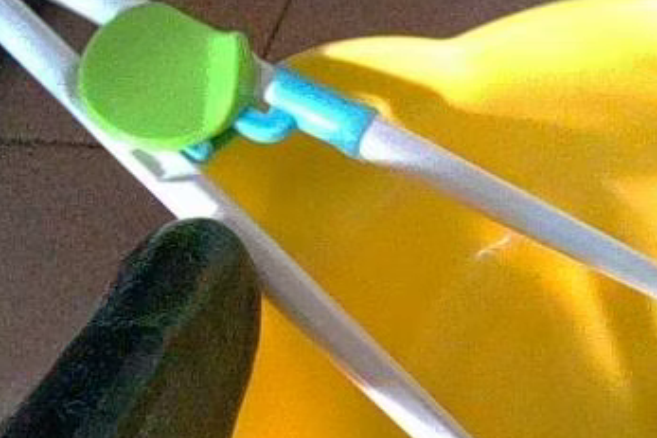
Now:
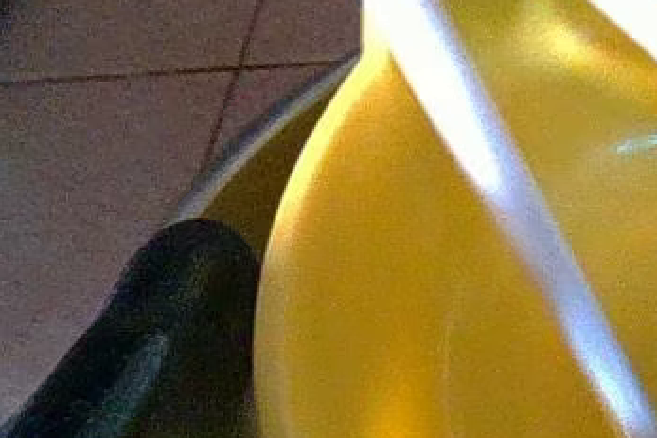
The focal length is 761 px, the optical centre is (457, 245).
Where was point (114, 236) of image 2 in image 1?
[86, 308]
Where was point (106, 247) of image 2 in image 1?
[78, 319]
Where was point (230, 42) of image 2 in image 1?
hidden
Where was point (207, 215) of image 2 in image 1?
hidden
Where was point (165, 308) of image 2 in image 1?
on the gripper
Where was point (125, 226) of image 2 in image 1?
[98, 300]
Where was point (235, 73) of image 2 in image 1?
hidden
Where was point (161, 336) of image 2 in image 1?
on the gripper
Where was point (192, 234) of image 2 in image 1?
on the gripper
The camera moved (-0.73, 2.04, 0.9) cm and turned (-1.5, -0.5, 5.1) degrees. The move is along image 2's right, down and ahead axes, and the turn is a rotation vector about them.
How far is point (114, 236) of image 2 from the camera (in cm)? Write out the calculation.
In image 1: (86, 308)
Lens distortion: small
Without the rotation = (86, 308) rotated by (1.5, 0.5, -5.1) degrees = (101, 320)
Disparity in y = 320 − 236 = 84 px
Pixels from centre = 320 − 245 = 75 px
Depth = (focal length × move down − pixels from centre × move ahead) / disparity = (761 × 2.04 − 75 × 0.9) / 84 = (1552.44 − 67.5) / 84 = 1484.94 / 84 = 17.7 cm
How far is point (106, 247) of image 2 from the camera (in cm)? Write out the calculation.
In image 1: (78, 319)
Lens distortion: small
Without the rotation = (78, 319) rotated by (1.5, 0.5, -5.1) degrees = (94, 332)
Disparity in y = 332 − 247 = 85 px
Pixels from centre = 332 − 245 = 87 px
Depth = (focal length × move down − pixels from centre × move ahead) / disparity = (761 × 2.04 − 87 × 0.9) / 85 = (1552.44 − 78.3) / 85 = 1474.14 / 85 = 17.3 cm
